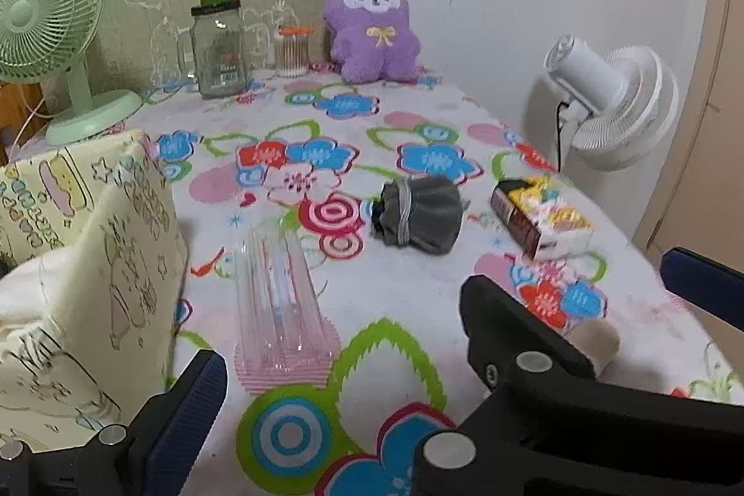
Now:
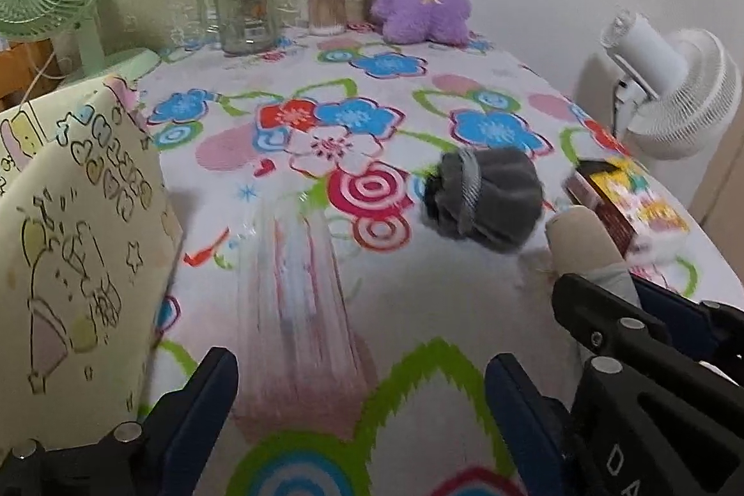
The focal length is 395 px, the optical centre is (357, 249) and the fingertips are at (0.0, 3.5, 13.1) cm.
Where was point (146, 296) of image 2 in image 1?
[169, 297]
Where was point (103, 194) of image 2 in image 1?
[143, 220]
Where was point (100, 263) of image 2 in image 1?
[144, 268]
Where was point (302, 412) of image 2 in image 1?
[289, 371]
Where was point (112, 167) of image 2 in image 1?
[146, 201]
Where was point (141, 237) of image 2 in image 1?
[165, 252]
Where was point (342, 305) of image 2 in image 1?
[314, 299]
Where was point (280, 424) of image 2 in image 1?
[274, 380]
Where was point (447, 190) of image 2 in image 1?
[388, 212]
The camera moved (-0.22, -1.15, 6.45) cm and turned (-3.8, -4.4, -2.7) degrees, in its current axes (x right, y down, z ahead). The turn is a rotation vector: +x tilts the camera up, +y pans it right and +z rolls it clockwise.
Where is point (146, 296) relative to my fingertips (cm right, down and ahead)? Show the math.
In image 1: (169, 297)
Lens distortion: large, but it mostly cancels out here
Without the rotation = (169, 297) rotated by (3.8, 4.4, 2.7) degrees = (204, 262)
Shift in x = 204 - 146 = 58 px
Pixels from centre = 204 - 357 = -153 px
Depth = (focal length · move right - pixels from centre · move ahead) / shift = (395 · (-0.22) - (-153) · 6.45) / 58 = (-86.9 - (-986.85)) / 58 = 899.95 / 58 = 15.5 cm
Right of the camera ≈ -9.3 cm
Down from the camera ≈ 2.1 cm
Offset = (right, down, depth) - fingertips = (-9.3, 2.1, 15.5) - (0.0, 3.5, 13.1) = (-9.3, -1.4, 2.4) cm
Is that point where the fingertips would close? no
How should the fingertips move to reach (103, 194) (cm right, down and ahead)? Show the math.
In image 1: (143, 220)
Lens distortion: too large to triangulate
Depth by eye ≈ 11.8 cm
Right of the camera ≈ -9.0 cm
Down from the camera ≈ -1.9 cm
Offset = (right, down, depth) - fingertips = (-9.0, -1.9, 11.8) - (0.0, 3.5, 13.1) = (-9.0, -5.4, -1.3) cm
Is that point where the fingertips would close? no
